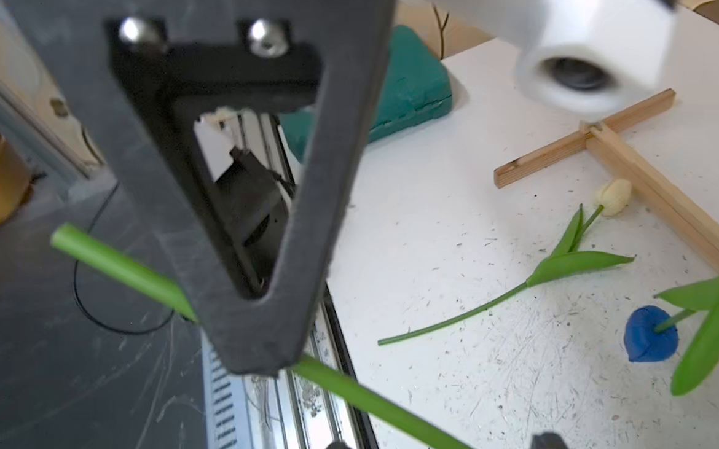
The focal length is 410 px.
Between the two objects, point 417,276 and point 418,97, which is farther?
point 418,97

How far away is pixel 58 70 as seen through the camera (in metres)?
0.076

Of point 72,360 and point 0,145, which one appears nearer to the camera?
point 72,360

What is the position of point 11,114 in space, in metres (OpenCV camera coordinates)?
(-0.451, -0.136, 0.654)

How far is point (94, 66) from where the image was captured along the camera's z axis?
7.6 cm

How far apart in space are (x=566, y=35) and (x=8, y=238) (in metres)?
0.794

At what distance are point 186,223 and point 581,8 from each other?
0.091 m

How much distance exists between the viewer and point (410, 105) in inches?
22.58

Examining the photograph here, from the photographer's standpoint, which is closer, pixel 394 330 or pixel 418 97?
pixel 394 330

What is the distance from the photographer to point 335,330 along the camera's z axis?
456 millimetres

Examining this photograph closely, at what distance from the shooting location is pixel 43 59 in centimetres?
7.5

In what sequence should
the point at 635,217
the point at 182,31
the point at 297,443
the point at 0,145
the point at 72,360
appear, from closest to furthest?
the point at 182,31 → the point at 297,443 → the point at 635,217 → the point at 72,360 → the point at 0,145

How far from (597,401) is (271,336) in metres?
0.344

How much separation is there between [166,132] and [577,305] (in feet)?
1.298

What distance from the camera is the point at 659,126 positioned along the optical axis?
473 mm

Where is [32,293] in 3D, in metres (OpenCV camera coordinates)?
(-0.394, 0.081, 0.600)

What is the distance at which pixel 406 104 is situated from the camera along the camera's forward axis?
571 millimetres

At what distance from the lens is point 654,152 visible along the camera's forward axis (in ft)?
1.485

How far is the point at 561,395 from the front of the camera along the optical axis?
336mm

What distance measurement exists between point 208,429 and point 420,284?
24.0 centimetres

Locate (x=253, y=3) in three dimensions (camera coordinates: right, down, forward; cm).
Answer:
(-1.6, -3.3, 7.0)

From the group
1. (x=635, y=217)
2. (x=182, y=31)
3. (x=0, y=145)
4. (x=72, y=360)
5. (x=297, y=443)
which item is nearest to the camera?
(x=182, y=31)

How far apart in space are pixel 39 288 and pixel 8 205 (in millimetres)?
171
